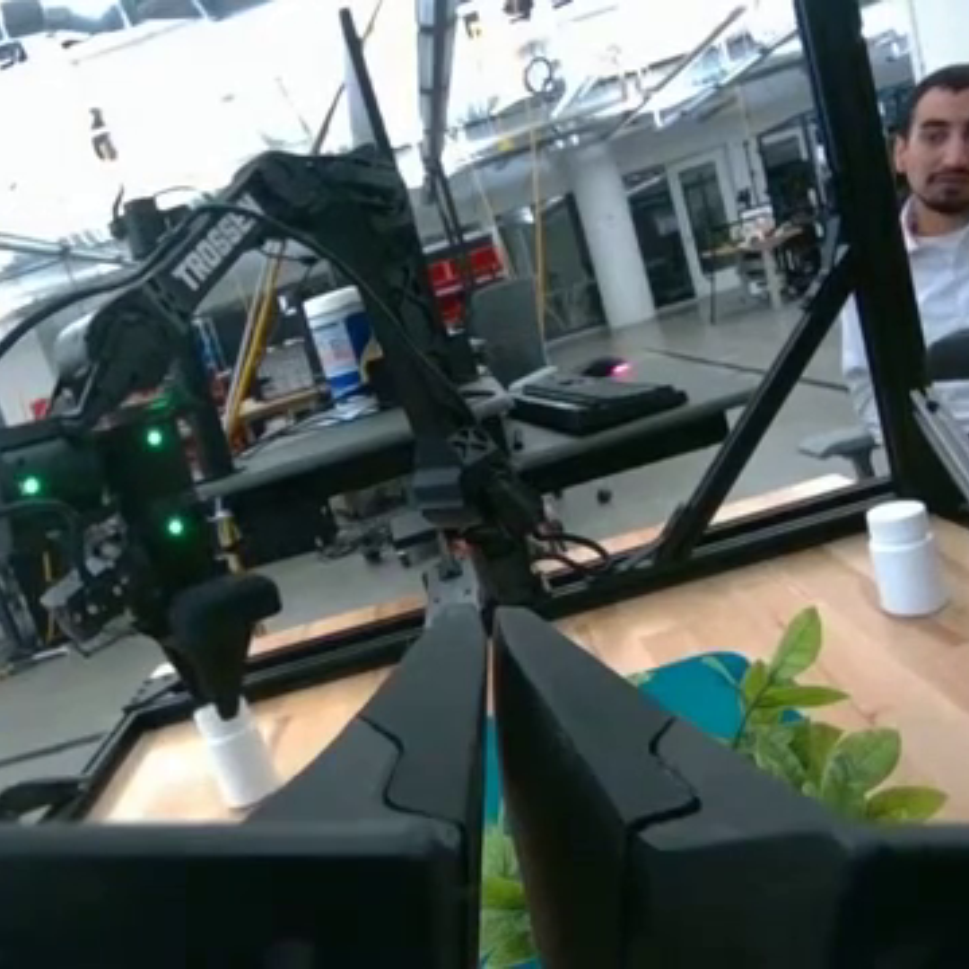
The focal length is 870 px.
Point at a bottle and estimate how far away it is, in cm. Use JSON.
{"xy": [900, 539], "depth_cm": 61.0}
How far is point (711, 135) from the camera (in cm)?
438.8
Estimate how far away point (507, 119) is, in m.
4.369
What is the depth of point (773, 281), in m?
4.435
